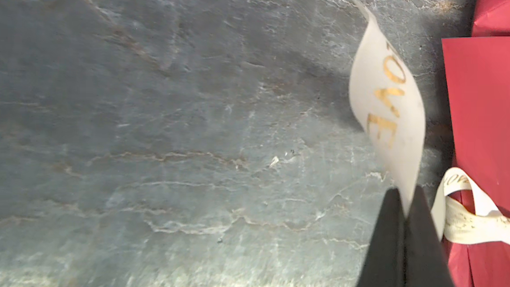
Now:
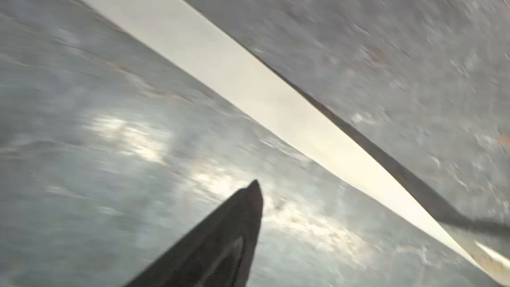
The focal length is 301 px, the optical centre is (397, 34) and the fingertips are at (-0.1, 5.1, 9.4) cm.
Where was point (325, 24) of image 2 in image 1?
[207, 70]
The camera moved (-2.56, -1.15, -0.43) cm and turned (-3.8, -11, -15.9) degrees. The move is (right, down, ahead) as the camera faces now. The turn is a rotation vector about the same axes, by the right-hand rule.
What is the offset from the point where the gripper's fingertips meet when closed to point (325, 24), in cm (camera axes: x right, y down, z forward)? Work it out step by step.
Match in image 1: (207, 70)
Lens distortion: small
Corrected for the turn = (207, 70) rotated by (3.8, 11, 15.9) degrees = (280, 7)
Disparity in x = 280 - 325 = -45 px
Pixels from centre = 280 - 397 = -117 px
Depth = (focal length * move right - pixels from centre * move ahead) / disparity = (301 * (-2.56) - (-117) * (-0.43)) / (-45) = (-770.56 - 50.31) / (-45) = -820.87 / (-45) = 18.2 cm
Right of the camera = (x - centre x) * depth / focal length = (325 - 397) * 18.2 / 301 = -4.4 cm
Down from the camera = (y - centre y) * depth / focal length = (24 - 34) * 18.2 / 301 = -0.6 cm
Offset = (right, down, depth) - fingertips = (-4.4, -0.6, 18.2) - (-0.1, 5.1, 9.4) = (-4.3, -5.7, 8.8) cm
Would the fingertips close on that exact spot? no
